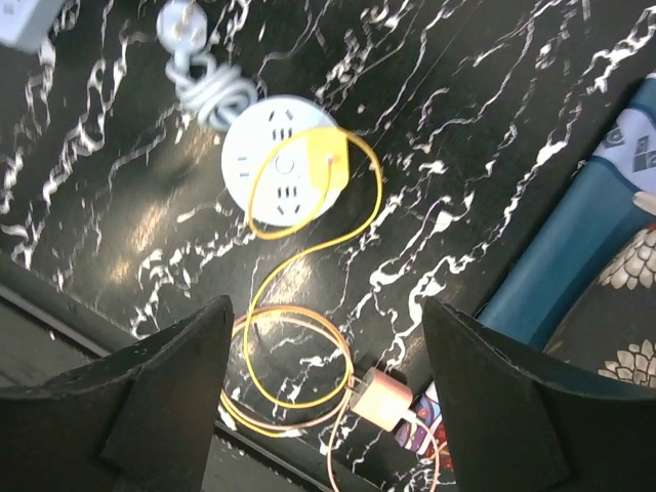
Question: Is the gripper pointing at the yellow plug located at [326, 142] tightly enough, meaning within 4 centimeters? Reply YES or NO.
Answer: NO

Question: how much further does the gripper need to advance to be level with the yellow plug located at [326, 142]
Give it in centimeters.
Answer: About 17.2 centimeters

